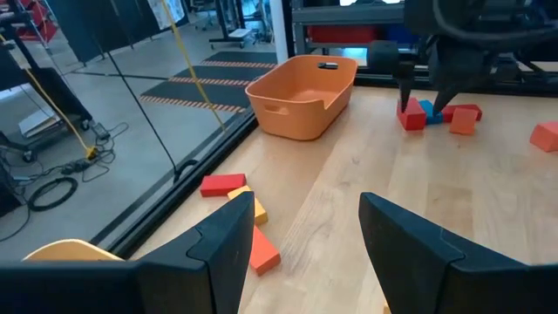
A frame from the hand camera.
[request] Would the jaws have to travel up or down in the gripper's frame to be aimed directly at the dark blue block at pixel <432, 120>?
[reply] down
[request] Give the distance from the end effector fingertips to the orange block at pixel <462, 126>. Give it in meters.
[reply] 0.42
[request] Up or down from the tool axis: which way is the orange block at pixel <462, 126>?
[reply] down
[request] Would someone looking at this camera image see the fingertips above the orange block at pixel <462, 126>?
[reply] no
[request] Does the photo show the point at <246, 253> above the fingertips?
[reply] no
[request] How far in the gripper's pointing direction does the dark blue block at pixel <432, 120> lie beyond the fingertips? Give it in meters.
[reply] 0.36
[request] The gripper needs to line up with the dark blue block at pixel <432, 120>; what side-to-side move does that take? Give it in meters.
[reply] right by 0.24
